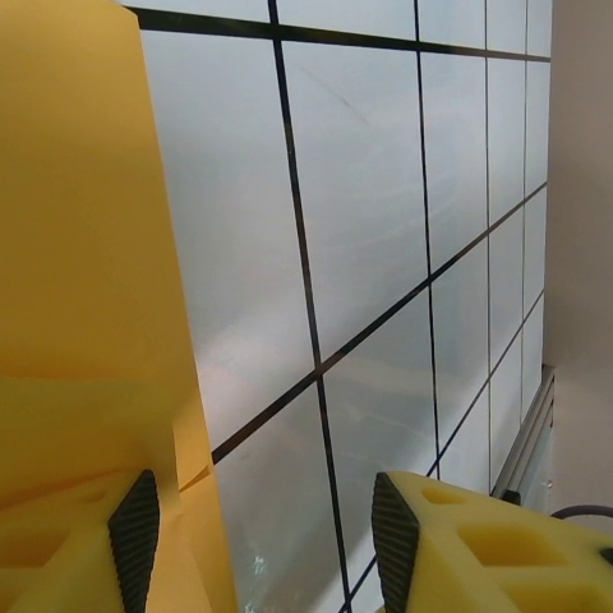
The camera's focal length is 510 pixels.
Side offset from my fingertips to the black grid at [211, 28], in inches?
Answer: left 0.5 inches
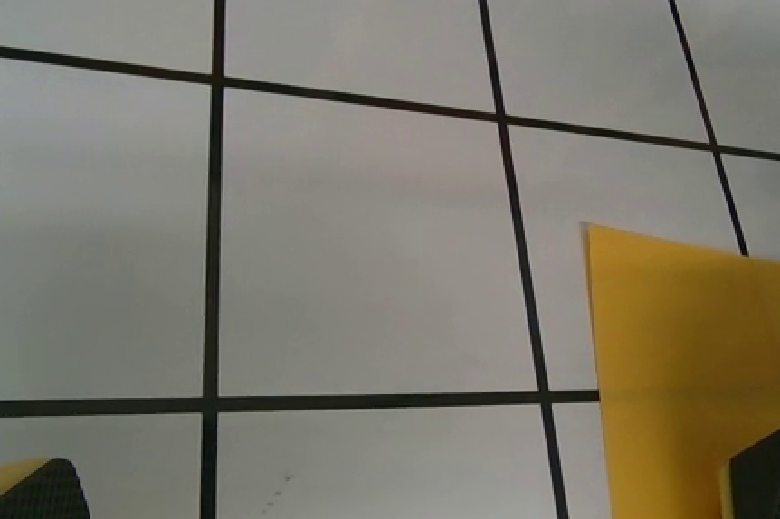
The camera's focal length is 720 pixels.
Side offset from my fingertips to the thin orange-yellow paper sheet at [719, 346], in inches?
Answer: right 4.1 inches
